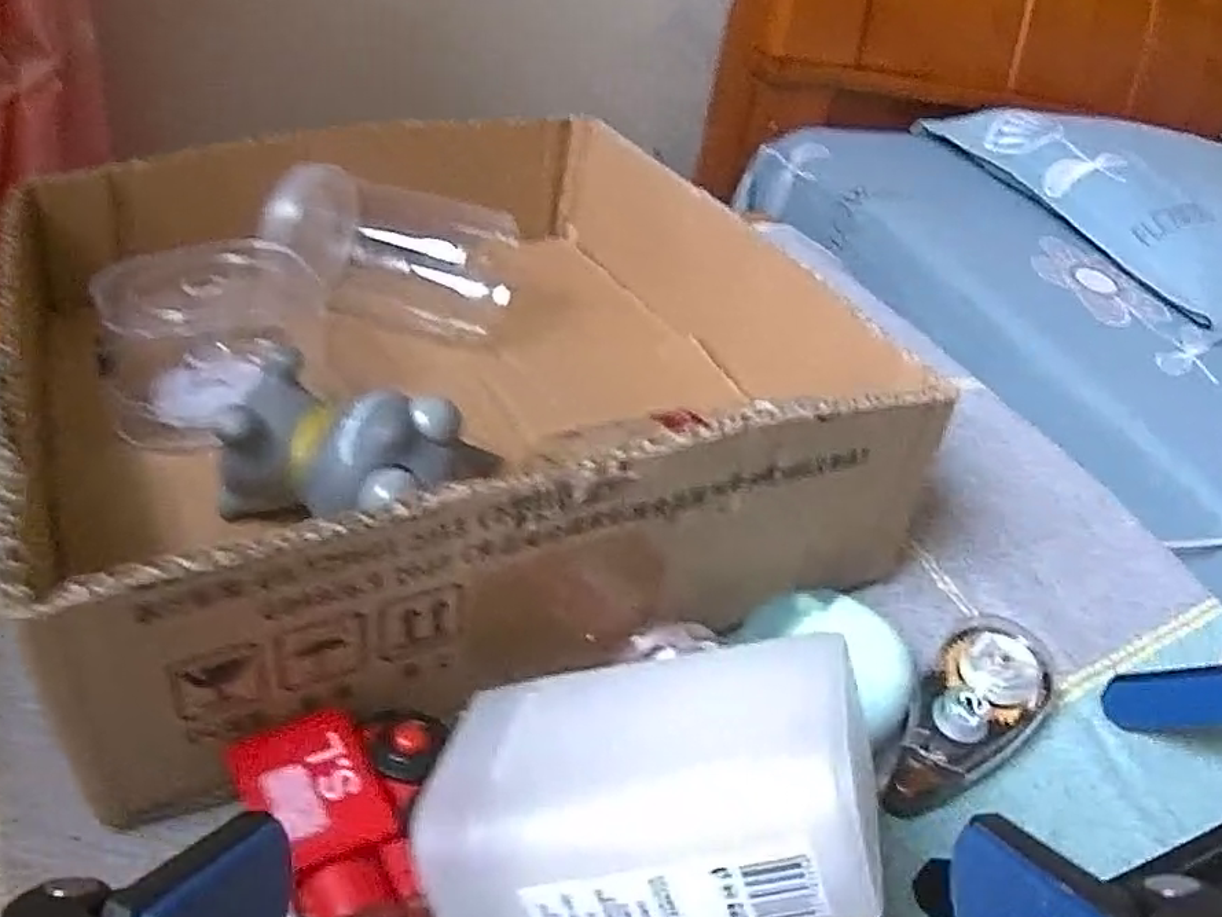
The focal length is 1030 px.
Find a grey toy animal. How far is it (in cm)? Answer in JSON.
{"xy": [370, 454], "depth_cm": 25.5}
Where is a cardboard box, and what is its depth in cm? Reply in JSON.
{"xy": [179, 627], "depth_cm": 19.0}
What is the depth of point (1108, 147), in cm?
95.3
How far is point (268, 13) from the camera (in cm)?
87.4
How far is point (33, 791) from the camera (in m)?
0.222
